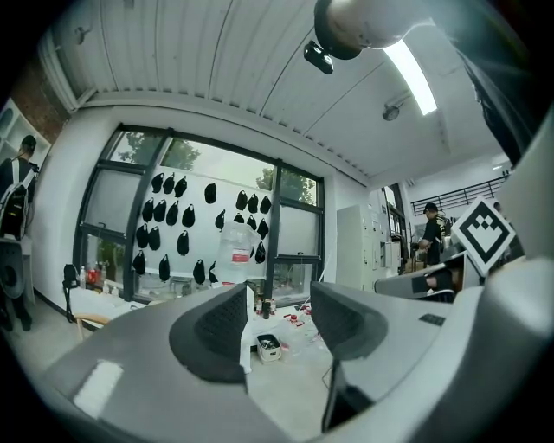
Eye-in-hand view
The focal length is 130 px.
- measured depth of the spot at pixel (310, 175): 2.33 m
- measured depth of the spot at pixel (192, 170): 1.44 m
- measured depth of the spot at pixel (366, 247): 1.53 m
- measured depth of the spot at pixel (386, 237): 1.94 m
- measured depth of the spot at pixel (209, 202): 1.47 m
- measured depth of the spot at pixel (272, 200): 1.84 m
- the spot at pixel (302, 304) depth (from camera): 1.74 m
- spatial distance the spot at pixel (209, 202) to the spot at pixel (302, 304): 1.93 m
